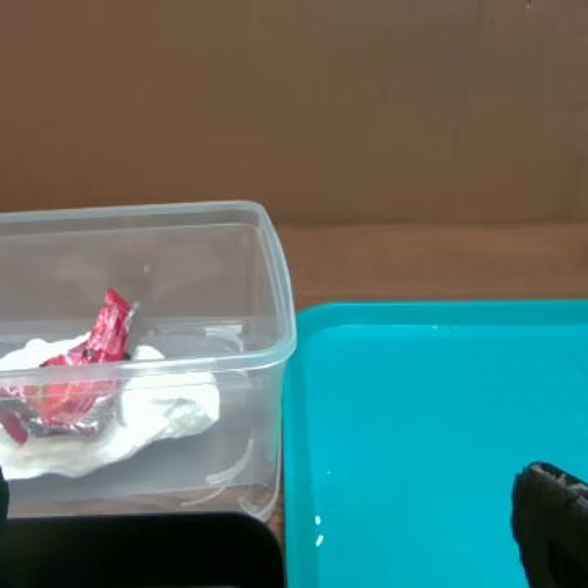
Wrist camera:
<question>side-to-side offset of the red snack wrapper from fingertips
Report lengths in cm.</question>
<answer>left by 10.7 centimeters</answer>
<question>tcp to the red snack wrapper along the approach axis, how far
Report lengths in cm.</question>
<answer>14.6 centimeters</answer>
